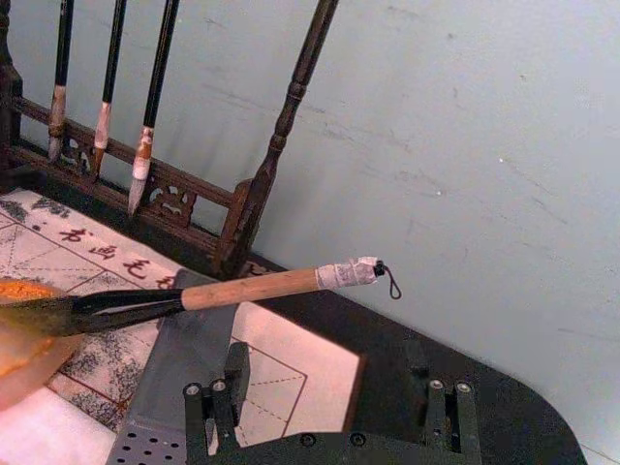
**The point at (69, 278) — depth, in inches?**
Its depth is about 12.5 in.

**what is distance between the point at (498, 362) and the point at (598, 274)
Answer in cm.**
Around 14.1 cm.

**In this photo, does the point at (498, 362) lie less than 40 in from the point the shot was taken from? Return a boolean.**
true

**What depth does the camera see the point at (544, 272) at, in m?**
Close to 0.383 m.

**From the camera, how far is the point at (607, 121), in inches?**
About 12.7 in from the camera.

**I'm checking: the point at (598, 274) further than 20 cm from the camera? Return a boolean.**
true

